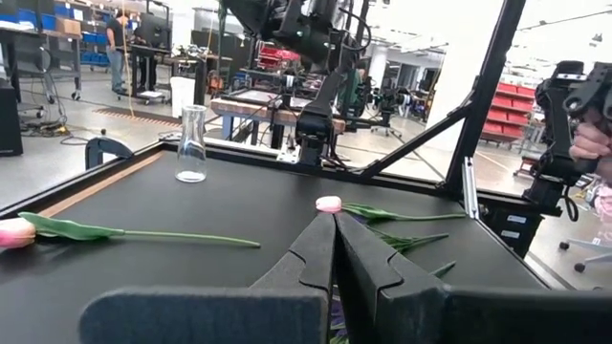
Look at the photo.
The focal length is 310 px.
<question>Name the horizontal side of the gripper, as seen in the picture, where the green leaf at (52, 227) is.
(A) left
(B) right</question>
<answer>A</answer>
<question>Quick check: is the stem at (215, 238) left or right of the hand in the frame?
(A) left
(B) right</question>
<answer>A</answer>
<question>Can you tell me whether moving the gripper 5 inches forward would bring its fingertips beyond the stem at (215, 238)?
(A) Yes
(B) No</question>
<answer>B</answer>
